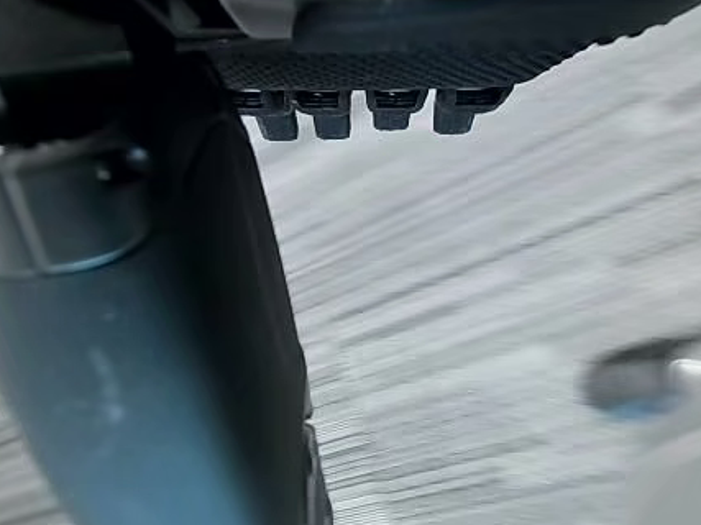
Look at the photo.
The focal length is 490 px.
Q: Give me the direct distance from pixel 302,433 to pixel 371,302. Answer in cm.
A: 57.9 cm.
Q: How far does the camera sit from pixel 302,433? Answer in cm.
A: 8.7 cm.
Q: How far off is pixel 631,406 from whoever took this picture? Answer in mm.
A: 525 mm.
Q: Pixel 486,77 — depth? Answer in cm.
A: 8.1 cm.
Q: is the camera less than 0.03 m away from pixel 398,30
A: No.
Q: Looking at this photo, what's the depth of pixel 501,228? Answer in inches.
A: 23.4 in.
